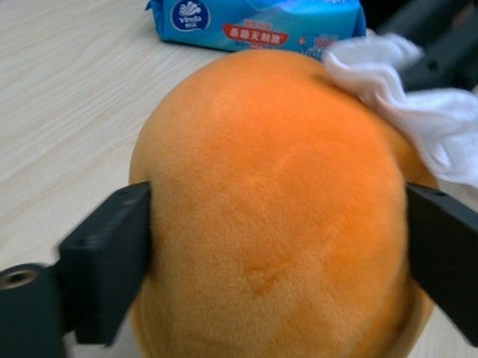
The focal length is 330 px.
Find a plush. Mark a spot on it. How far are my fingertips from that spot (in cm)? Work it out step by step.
Where the fingertips would meet: at (274, 200), depth ~ 11.4 cm
Plush: at (275, 167), depth ~ 7.6 cm
Ahead = object depth - fingertip depth = 7.6 - 11.4 = -3.8 cm
Right of the fingertips ~ -0.3 cm
Down from the fingertips ~ -1.0 cm
Distance = sqrt(ahead**2 + right**2 + down**2) = sqrt((-3.8)**2 + (-0.3)**2 + (-1.0)**2) = 3.9 cm
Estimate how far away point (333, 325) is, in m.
0.070
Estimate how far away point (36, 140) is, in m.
0.212
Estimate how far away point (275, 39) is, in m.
0.303
